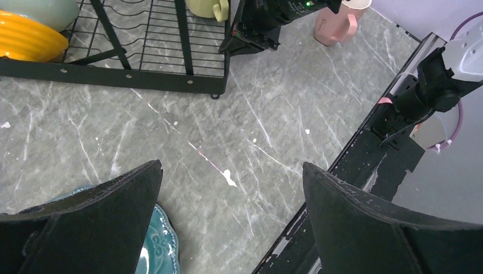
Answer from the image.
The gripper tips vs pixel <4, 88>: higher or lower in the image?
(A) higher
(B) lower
B

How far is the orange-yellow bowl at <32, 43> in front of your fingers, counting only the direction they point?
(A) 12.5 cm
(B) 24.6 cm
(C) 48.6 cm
B

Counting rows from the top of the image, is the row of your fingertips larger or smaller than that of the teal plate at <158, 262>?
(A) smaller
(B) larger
A

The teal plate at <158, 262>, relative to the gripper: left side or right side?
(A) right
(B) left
B

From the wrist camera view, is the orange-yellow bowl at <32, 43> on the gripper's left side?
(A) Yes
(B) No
A

